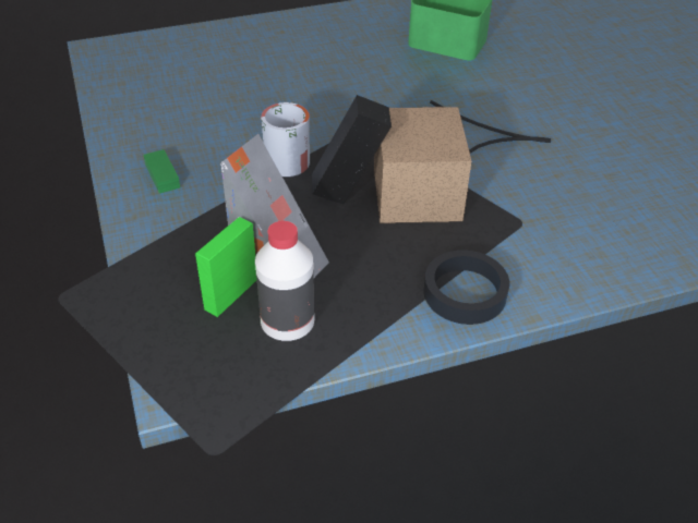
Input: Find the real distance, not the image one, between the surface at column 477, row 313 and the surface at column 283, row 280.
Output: 8.9in
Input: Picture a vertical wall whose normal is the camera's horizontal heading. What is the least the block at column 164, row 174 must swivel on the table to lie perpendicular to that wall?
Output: 26 deg
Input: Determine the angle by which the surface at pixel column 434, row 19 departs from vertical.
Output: 0 deg
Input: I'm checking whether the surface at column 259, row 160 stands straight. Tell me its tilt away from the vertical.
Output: 33 deg
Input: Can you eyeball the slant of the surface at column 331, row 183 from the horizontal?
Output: 90 deg
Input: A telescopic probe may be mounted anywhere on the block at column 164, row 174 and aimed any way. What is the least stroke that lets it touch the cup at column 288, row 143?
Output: 4.7in
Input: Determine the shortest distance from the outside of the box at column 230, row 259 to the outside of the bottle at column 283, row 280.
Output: 1.5in
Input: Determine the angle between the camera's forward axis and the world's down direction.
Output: 45 deg
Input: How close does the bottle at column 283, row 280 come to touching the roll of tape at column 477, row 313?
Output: 5.2in
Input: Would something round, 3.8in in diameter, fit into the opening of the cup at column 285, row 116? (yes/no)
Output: no
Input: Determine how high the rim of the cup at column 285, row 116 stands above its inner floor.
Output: 2.7in
